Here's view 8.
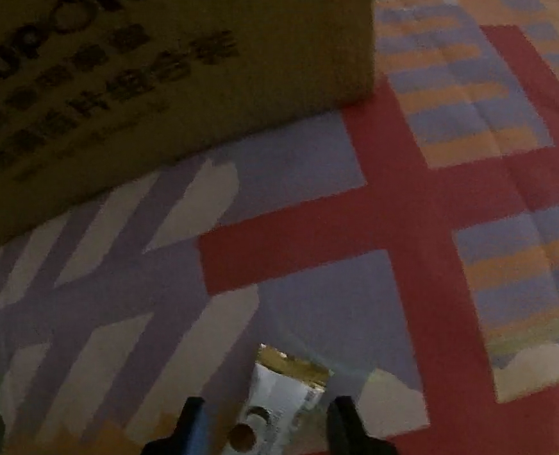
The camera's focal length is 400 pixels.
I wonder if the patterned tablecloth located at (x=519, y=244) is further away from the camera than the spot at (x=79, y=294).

No.

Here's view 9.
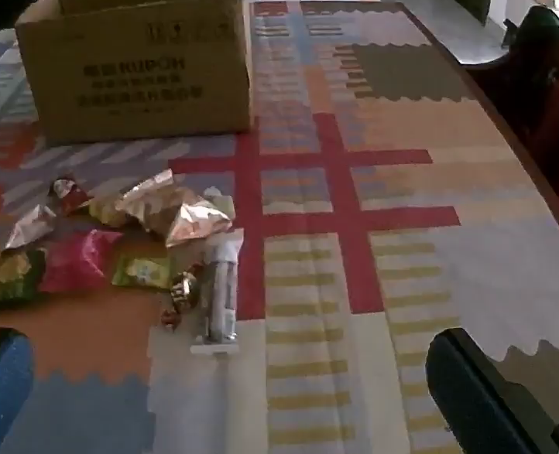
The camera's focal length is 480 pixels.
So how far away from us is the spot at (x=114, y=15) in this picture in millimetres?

384 millimeters or so.

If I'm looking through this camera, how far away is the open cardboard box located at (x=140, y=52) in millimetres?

Roughly 415 millimeters.

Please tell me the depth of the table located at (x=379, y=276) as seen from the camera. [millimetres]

Somewhere near 361 millimeters.

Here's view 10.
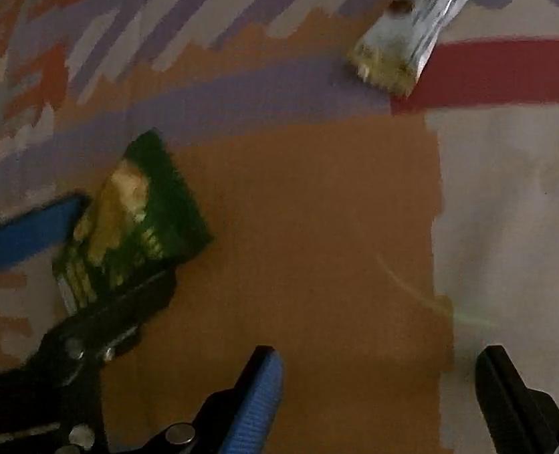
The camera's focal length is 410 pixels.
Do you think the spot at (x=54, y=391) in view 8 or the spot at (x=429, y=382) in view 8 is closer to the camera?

The nearer one is the spot at (x=429, y=382) in view 8.

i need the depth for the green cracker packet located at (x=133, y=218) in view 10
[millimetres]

The depth is 141 millimeters.

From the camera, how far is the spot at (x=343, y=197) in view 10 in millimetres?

That's 131 millimeters.

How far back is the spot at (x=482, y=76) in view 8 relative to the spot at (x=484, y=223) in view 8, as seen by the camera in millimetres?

Roughly 22 millimeters farther from the camera.

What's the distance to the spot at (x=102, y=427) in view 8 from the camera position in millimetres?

Roughly 133 millimeters.

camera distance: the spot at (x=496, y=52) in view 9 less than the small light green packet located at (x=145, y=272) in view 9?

No.

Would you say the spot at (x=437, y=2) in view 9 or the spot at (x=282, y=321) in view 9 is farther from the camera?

The spot at (x=437, y=2) in view 9 is the farther one.

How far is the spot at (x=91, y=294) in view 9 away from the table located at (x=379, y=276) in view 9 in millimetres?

It's about 222 millimeters.

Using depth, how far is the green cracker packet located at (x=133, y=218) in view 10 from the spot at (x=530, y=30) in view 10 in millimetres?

roughly 152 millimeters

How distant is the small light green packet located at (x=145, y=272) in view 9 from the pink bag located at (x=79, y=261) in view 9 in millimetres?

About 51 millimeters, straight-line.

